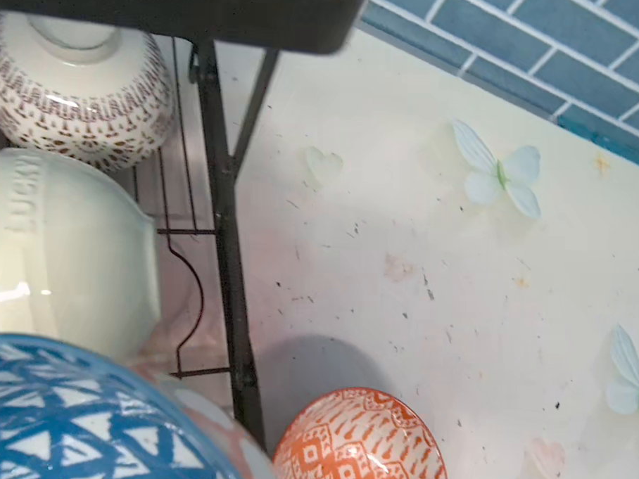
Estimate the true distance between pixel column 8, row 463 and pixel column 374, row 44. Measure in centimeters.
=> 46.0 centimeters
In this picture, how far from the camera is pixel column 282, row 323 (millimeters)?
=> 344 millimeters
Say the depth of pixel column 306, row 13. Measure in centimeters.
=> 11.7 centimeters
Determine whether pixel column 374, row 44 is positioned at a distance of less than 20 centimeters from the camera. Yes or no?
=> No
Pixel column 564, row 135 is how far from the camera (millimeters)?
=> 547 millimeters
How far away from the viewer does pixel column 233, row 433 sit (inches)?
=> 3.4 inches
